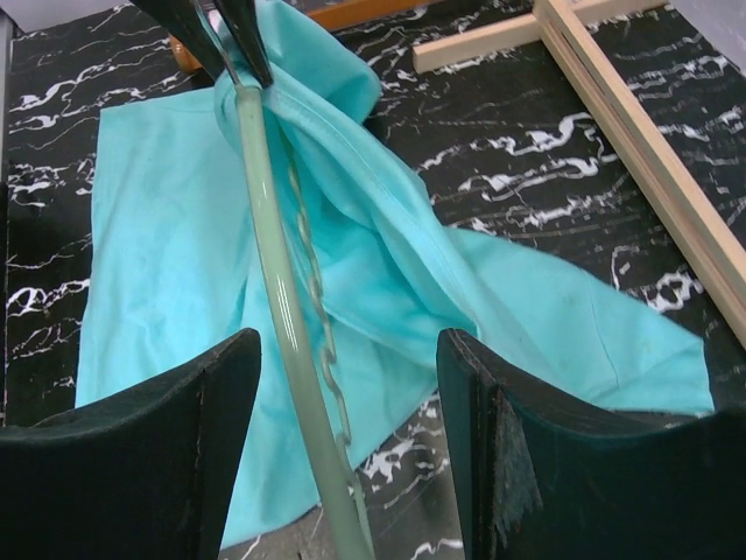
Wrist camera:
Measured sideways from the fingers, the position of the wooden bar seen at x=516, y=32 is 15.6 cm to the right.
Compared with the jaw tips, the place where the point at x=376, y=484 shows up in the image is lower.
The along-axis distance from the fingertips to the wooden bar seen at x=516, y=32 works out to 39.3 cm.
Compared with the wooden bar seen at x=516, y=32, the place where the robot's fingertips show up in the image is lower.
